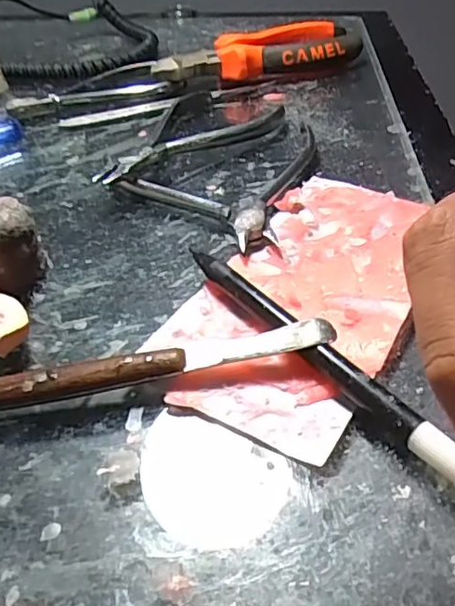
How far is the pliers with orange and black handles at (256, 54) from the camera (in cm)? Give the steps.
Endpoints: (151, 72), (359, 36)
Physical size ~ 15.1 cm
Apparent size = sqrt((359 - 151)**2 + (72 - 36)**2) = 211 px
Focal length ~ 580 px
Distance = focal length * physical size / apparent size = 580 * 15.1 / 211 = 41.5 cm
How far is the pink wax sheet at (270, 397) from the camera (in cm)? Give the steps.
Endpoints: (375, 190), (222, 425)
Physical size ~ 10.9 cm
Apparent size = sqrt((375 - 222)**2 + (425 - 190)**2) = 280 px
Distance = focal length * physical size / apparent size = 580 * 10.9 / 280 = 22.6 cm
